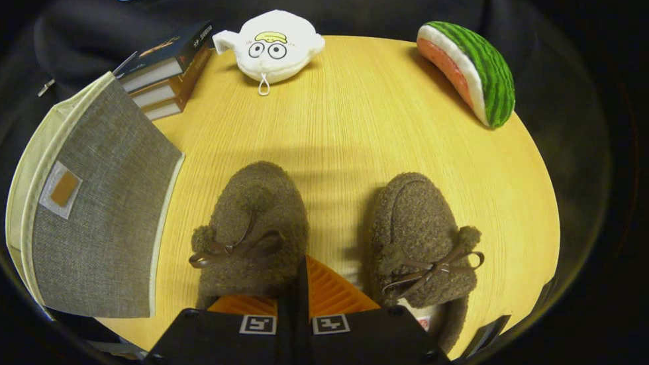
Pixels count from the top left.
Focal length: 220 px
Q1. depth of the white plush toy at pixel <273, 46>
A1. Approximately 266 mm

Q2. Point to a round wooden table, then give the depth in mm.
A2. <342, 122>, 288 mm

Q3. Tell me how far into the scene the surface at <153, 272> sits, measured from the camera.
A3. Approximately 175 mm

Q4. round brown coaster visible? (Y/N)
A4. N

